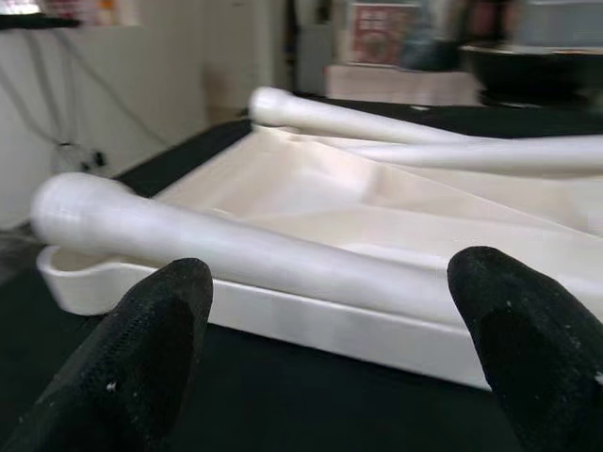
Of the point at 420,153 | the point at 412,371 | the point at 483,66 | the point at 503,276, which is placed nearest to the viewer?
the point at 503,276

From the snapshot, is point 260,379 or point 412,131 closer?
point 260,379

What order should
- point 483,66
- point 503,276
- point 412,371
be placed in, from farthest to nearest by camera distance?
1. point 483,66
2. point 412,371
3. point 503,276

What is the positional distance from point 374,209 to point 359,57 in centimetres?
104.0

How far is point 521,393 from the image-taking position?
72 millimetres

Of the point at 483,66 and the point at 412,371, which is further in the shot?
the point at 483,66

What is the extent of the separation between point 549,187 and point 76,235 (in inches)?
14.73

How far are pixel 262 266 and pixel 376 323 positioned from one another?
65mm

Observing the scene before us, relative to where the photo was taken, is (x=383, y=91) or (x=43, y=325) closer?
(x=43, y=325)

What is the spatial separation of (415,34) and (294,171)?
91.6cm

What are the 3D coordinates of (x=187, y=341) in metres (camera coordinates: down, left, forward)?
(0.025, 0.024, 0.080)

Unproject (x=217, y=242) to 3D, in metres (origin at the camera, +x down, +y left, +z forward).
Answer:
(0.011, 0.046, 0.212)

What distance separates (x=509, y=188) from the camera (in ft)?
1.13

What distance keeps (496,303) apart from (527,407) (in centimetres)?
1.9

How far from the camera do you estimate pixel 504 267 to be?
0.08m

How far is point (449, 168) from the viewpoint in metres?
0.39

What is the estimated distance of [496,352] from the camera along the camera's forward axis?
0.259ft

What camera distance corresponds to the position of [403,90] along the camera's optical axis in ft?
3.82

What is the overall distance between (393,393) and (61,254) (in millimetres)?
217

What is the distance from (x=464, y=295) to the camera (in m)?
0.09

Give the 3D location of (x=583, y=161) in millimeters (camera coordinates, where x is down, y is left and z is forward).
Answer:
(-57, -262, 355)

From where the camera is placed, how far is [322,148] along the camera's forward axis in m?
0.42

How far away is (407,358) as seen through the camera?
19.3 cm
